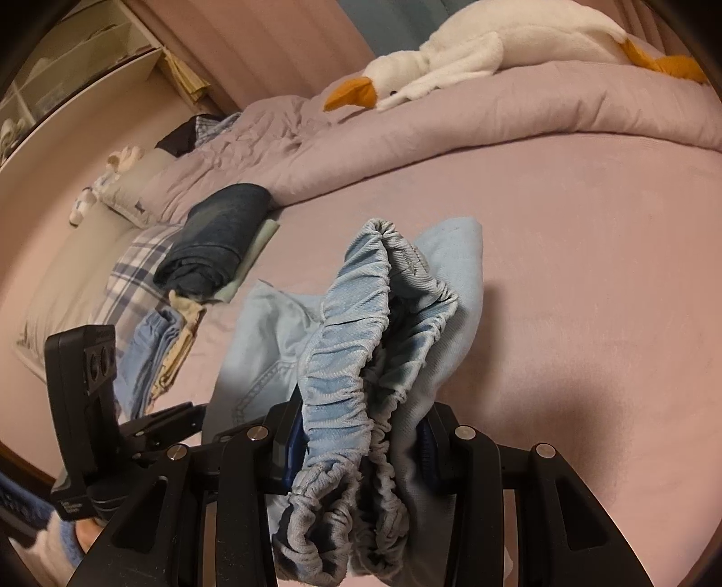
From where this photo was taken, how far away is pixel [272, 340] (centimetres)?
20.9
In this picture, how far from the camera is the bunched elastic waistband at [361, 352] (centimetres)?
7.4
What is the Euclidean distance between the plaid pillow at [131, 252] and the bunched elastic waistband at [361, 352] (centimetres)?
82.9
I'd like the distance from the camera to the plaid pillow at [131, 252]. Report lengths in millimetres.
571
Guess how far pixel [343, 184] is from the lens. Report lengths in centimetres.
42.7
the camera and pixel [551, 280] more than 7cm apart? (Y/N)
Y.
